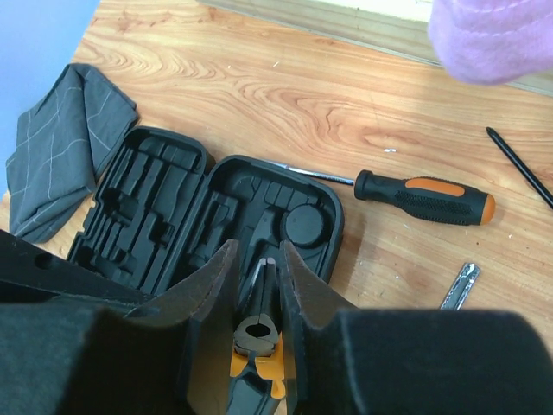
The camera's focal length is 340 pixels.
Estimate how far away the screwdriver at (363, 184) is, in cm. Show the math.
Real span ~ 15.0 cm
Edge pixels: (290, 170), (493, 211)
Span in pixels = sqrt((493 - 290)**2 + (211 - 170)**2) = 207 px
Depth = focal length * real span / span in pixels = 340 * 15.0 / 207 = 24.6 cm
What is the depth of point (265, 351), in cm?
12.5
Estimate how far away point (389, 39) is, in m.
0.286
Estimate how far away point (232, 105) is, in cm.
37.9
